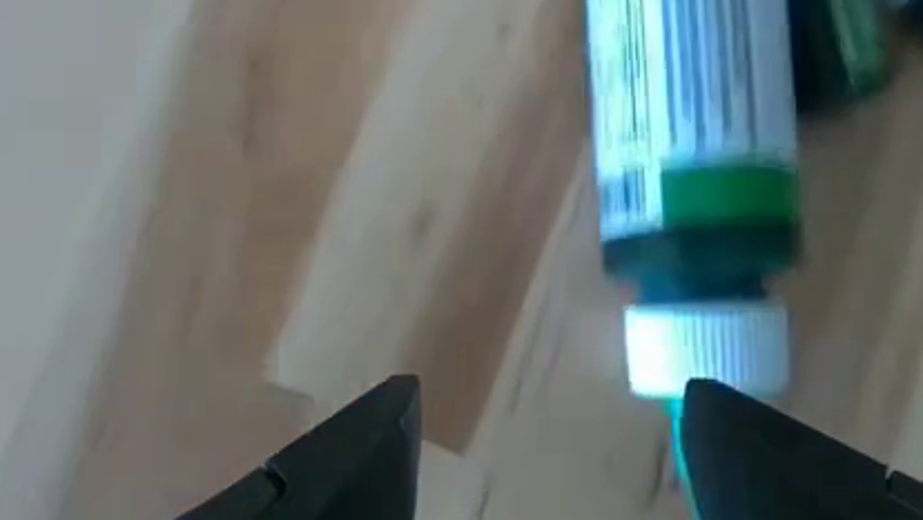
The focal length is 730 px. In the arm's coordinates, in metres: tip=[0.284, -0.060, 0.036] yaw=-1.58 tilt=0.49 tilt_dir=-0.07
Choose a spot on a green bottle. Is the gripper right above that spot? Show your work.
Green bottle: at (687, 34)
Spot straight below the gripper: (540, 409)
Error right in the image ≈ 0.022 m
Error up in the image ≈ 0.063 m
Image right, in the arm's axes = (cos(yaw), sin(yaw)) = (cos(-1.58), sin(-1.58)) = (-0.009, -1.000)
Image up, in the arm's axes = (-sin(yaw), cos(yaw)) = (1.000, -0.009)
Move = error right × image right + error up × image up = 0.022 × (-0.009, -1.000) + 0.063 × (1.000, -0.009) = (0.063, -0.023) m
Target = tip + move = (0.284, -0.060) + (0.063, -0.023) = (0.347, -0.083) m
Distance to move = √(0.063² + (-0.023)²) = 0.067 m
Lined up (within 0.02 m)? 0.067 ≥ 0.02, so no
